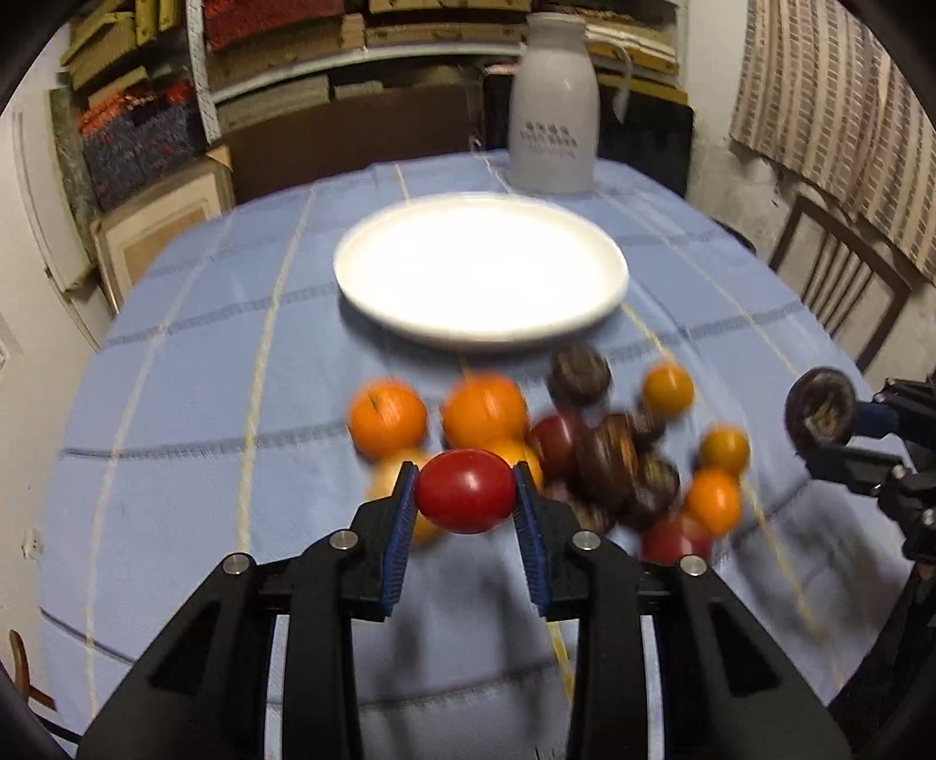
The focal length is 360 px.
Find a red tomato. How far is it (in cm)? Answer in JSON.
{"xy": [466, 490], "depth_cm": 10.1}
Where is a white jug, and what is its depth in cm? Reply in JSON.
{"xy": [553, 106], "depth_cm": 37.1}
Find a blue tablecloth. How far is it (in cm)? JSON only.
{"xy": [193, 467], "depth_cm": 19.2}
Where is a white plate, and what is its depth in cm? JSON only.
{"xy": [608, 292], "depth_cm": 26.1}
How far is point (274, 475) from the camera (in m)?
0.192
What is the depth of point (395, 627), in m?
0.138
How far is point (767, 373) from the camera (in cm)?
23.4
